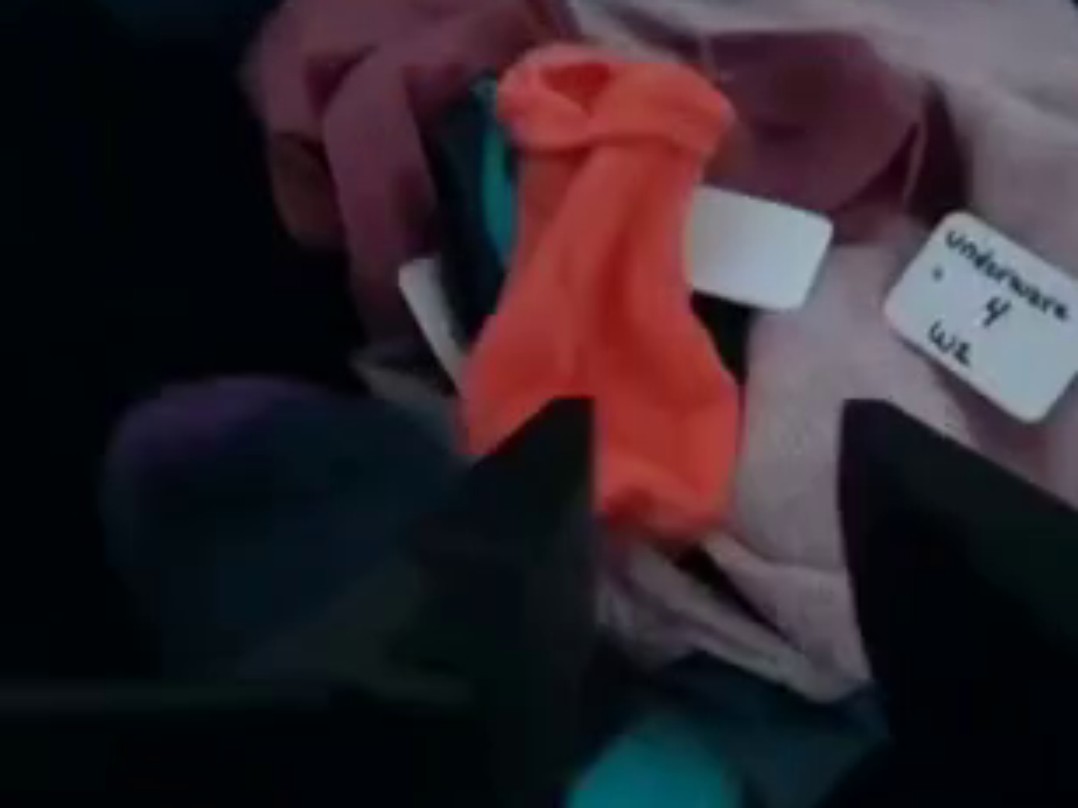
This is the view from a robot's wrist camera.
Any idea how wide the white tag @ (995, 313) is in cm? Round it. Number only.
4

Not the pixel distance, the real one: how far is the white tag @ (995, 313) from the pink garment @ (425, 12) in cm? Round it. Number only.
16

Please report the distance between the lens and the white tag @ (995, 313). Answer in cm. Round it. Number only.
27

